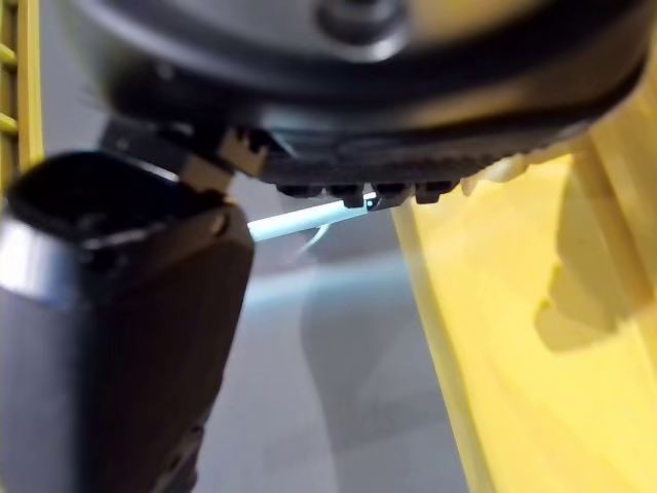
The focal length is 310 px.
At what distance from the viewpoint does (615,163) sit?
129mm

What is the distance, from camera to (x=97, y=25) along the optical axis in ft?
0.142

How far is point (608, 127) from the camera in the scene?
0.129 metres

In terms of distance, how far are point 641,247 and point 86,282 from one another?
18.1 centimetres

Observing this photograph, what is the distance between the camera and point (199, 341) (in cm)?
6.6

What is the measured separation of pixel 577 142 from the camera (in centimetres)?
13.7

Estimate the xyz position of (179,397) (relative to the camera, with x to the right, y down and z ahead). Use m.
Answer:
(-0.033, 0.031, 0.066)

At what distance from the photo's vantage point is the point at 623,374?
0.135 m

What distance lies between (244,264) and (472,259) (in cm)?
20.0

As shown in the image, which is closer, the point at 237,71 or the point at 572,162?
the point at 237,71

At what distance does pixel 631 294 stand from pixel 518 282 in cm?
5.8

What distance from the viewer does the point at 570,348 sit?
15.3 cm

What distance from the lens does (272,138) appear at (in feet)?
0.190

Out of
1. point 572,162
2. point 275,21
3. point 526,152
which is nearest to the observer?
point 275,21

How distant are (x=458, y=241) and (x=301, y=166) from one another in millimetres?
209

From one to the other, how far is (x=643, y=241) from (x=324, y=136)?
0.485 ft

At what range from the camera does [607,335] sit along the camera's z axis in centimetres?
14.0

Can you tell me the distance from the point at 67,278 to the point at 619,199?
0.593 feet

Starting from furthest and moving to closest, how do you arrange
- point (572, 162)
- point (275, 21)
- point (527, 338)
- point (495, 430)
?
1. point (495, 430)
2. point (527, 338)
3. point (572, 162)
4. point (275, 21)

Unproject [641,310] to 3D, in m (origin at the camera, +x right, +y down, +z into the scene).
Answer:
(0.127, 0.023, 0.127)

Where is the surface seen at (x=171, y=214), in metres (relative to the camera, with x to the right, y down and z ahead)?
(-0.027, -0.006, 0.051)

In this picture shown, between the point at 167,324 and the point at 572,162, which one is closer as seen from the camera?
the point at 167,324

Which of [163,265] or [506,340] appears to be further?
[506,340]
